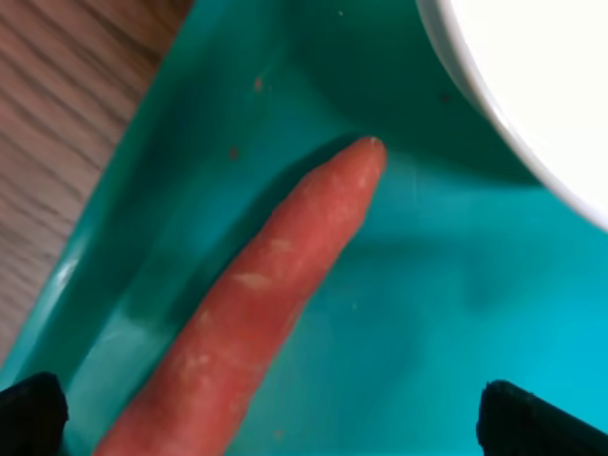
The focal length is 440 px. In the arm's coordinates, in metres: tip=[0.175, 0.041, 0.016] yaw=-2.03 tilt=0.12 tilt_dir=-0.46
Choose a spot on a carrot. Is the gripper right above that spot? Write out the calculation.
Carrot: at (258, 283)
Spot straight below the gripper: (269, 381)
Gap right in the picture ≈ -0.002 m
Gap up in the picture ≈ 0.025 m
Picture right, in the arm's axes = (cos(yaw), sin(yaw)) = (cos(-2.03), sin(-2.03)) = (-0.443, -0.896)
Picture up, in the arm's axes = (-sin(yaw), cos(yaw)) = (0.896, -0.443)
Move = gap right · picture right + gap up · picture up = -0.002 · (-0.443, -0.896) + 0.025 · (0.896, -0.443) = (0.023, -0.009) m
Goal = tip + move = (0.175, 0.041) + (0.023, -0.009) = (0.198, 0.032) m
Distance to move = √(0.023² + (-0.009)²) = 0.025 m
Lined up (within 0.02 m)? 0.025 ≥ 0.02, so no
